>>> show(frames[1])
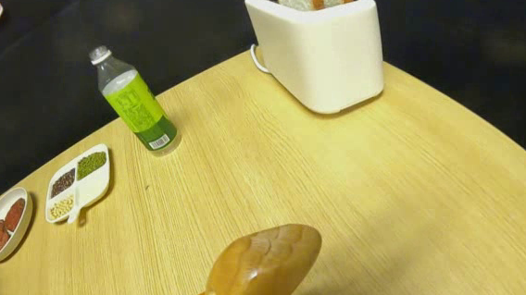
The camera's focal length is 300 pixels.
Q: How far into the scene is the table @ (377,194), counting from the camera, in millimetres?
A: Roughly 297 mm.
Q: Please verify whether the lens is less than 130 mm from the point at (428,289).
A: Nope.
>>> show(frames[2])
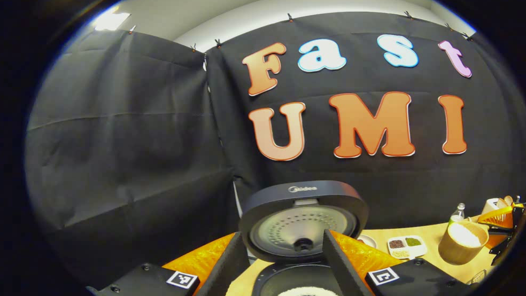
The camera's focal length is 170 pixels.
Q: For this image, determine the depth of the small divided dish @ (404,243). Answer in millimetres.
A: Roughly 384 mm.
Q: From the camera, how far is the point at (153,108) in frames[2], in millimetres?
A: Roughly 687 mm.
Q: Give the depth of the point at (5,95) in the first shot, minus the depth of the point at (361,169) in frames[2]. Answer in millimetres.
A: -168 mm.
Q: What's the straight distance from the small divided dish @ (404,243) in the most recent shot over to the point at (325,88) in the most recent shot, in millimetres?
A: Roughly 840 mm.
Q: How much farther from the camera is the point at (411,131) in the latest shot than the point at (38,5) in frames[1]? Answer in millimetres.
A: 104 mm.
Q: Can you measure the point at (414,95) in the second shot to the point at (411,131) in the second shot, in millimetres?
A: Roughly 183 mm.
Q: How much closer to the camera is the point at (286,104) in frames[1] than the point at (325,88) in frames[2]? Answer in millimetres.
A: 242 mm.
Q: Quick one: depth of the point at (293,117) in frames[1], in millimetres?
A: Roughly 431 mm.
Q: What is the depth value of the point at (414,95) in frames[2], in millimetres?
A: Roughly 472 mm.
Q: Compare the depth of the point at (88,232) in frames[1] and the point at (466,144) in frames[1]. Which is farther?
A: The point at (88,232) in frames[1].
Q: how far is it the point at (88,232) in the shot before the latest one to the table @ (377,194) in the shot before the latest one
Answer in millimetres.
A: Roughly 403 mm.
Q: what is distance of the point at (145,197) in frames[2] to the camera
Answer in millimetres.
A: Roughly 542 mm.
